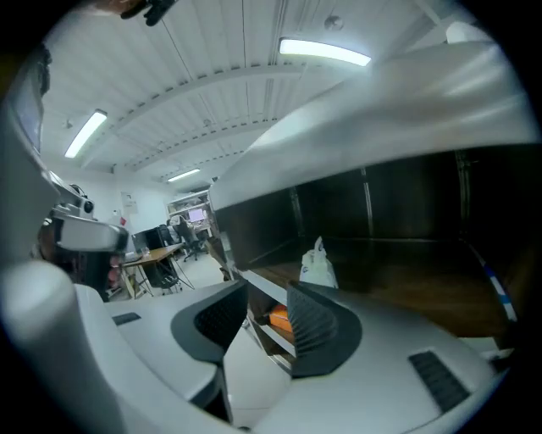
camera depth of the point at (x=216, y=145): 285.9 cm
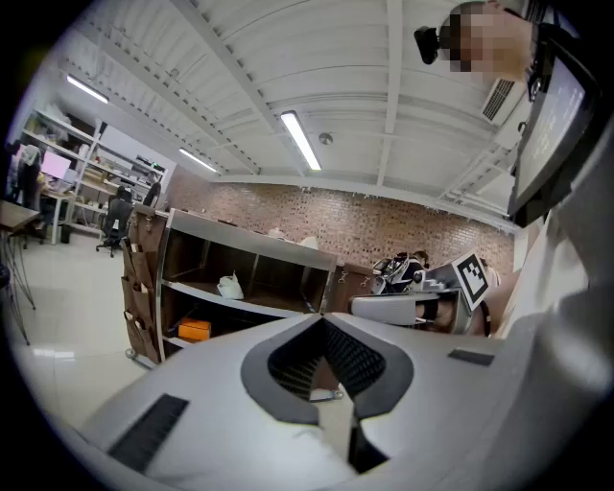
camera depth of the orange box @ (x=194, y=329): 53.6 cm
